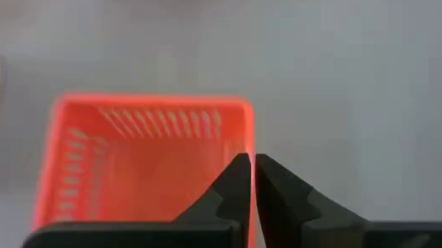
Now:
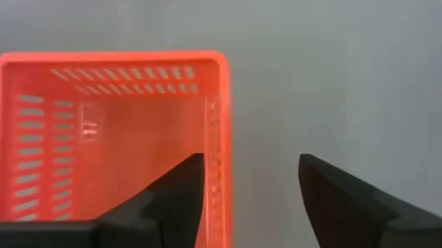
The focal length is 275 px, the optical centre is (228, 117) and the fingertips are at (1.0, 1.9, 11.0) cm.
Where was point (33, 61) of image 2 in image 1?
[90, 101]
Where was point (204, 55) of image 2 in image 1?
[233, 102]
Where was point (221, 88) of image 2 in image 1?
[245, 134]
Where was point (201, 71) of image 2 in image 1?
[228, 116]
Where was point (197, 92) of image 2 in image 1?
[219, 138]
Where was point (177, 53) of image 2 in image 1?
[211, 99]
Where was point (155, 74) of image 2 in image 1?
[188, 119]
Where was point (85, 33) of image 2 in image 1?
[122, 80]
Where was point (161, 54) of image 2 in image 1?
[198, 100]
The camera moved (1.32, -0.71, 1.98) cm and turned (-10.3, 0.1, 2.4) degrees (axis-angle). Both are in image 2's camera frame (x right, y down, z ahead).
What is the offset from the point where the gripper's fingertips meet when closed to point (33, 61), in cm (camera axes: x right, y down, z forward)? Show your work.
In image 1: (90, 101)
Lens distortion: small
Corrected for the turn = (90, 101) rotated by (10.3, -0.1, -2.4) degrees = (84, 56)
Parallax in x = 84 - 33 = 51 px
Pixels from centre = 84 - 228 = -144 px
Depth = (focal length * move right - pixels from centre * move ahead) / parallax = (275 * 1.32 - (-144) * 1.98) / 51 = (363 - (-285.12)) / 51 = 648.12 / 51 = 12.7 cm
Right of the camera = (x - centre x) * depth / focal length = (33 - 228) * 12.7 / 275 = -9.0 cm
Down from the camera = (y - centre y) * depth / focal length = (61 - 117) * 12.7 / 275 = -2.6 cm
From the fingertips = (right, down, depth) - fingertips = (-9.0, -2.6, 12.7) - (1.0, 1.9, 11.0) = (-10.0, -4.5, 1.7) cm
Between the fingers? no
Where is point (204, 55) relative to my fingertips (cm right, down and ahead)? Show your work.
In image 1: (233, 102)
Lens distortion: small
Corrected for the turn = (233, 102) rotated by (10.3, -0.1, -2.4) degrees = (231, 51)
Parallax in x = 231 - 204 = 27 px
Pixels from centre = 231 - 228 = 3 px
Depth = (focal length * move right - pixels from centre * move ahead) / parallax = (275 * 1.32 - 3 * 1.98) / 27 = (363 - 5.94) / 27 = 357.06 / 27 = 13.2 cm
Right of the camera = (x - centre x) * depth / focal length = (204 - 228) * 13.2 / 275 = -1.2 cm
Down from the camera = (y - centre y) * depth / focal length = (55 - 117) * 13.2 / 275 = -3.0 cm
From the fingertips = (right, down, depth) - fingertips = (-1.2, -3.0, 13.2) - (1.0, 1.9, 11.0) = (-2.2, -4.9, 2.2) cm
Between the fingers? no
